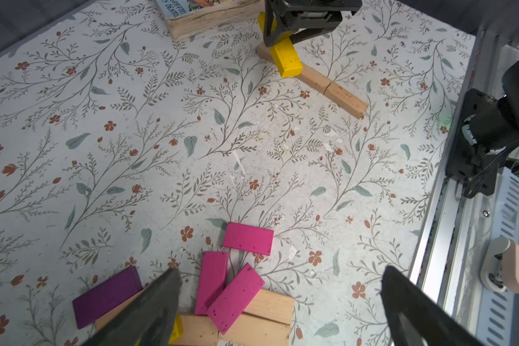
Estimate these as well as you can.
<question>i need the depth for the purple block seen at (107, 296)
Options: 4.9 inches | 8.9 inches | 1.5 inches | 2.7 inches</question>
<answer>8.9 inches</answer>
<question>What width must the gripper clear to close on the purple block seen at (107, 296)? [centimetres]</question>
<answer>2.9 centimetres</answer>
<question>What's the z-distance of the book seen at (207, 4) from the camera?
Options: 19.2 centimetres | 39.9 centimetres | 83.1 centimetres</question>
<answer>39.9 centimetres</answer>
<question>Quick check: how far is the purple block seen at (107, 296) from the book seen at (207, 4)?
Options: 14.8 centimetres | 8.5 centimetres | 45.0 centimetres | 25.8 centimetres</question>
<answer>45.0 centimetres</answer>
